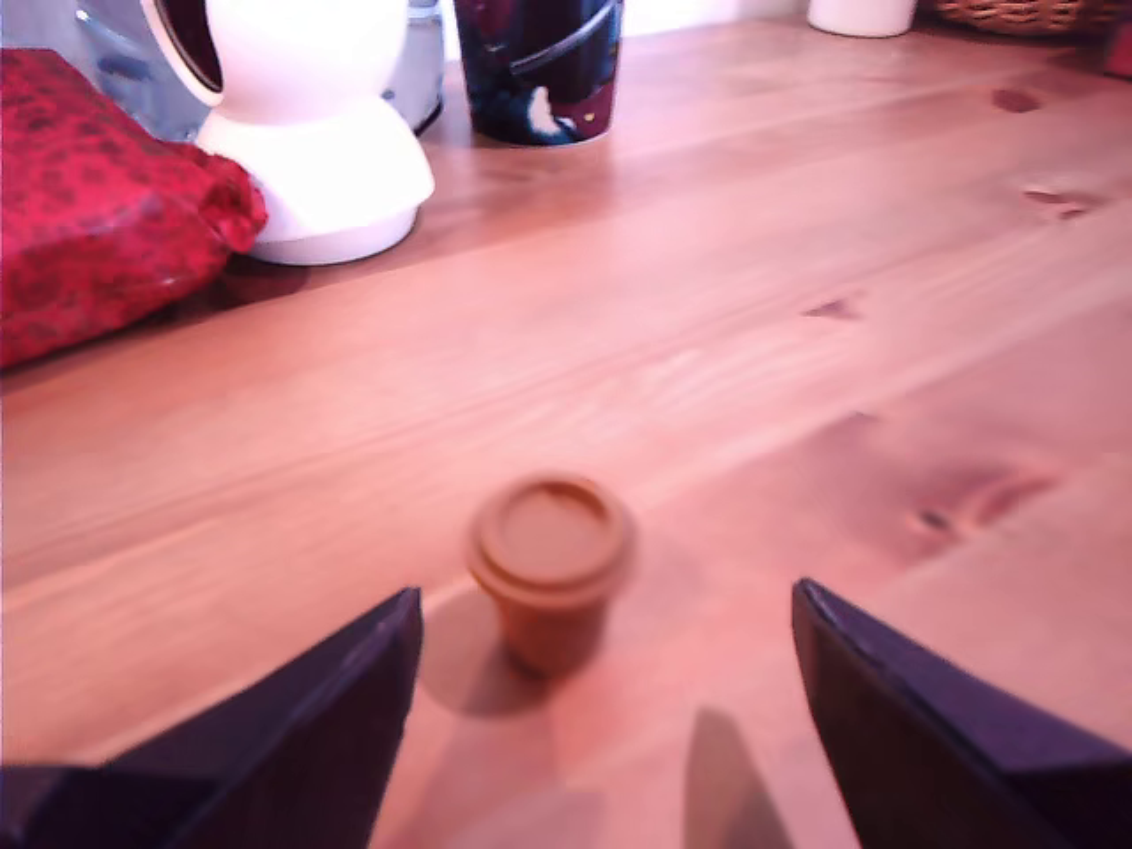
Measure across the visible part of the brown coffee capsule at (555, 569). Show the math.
True size ≈ 2.6 cm
Endpoints: (496, 599), (631, 532)
Size in the image = √((631 − 496)² + (599 − 532)²) = 151 px
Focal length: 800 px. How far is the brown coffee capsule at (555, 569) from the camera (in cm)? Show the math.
Distance = focal length × true size ÷ size in the image = 800 × 2.6 ÷ 151 = 13.8 cm
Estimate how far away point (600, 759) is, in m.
0.14
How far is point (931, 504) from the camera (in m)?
0.19
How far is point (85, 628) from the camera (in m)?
0.16
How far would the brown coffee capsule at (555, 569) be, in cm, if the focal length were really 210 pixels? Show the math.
Distance = focal length × true size ÷ size in the image = 210 × 2.6 ÷ 151 = 3.6 cm
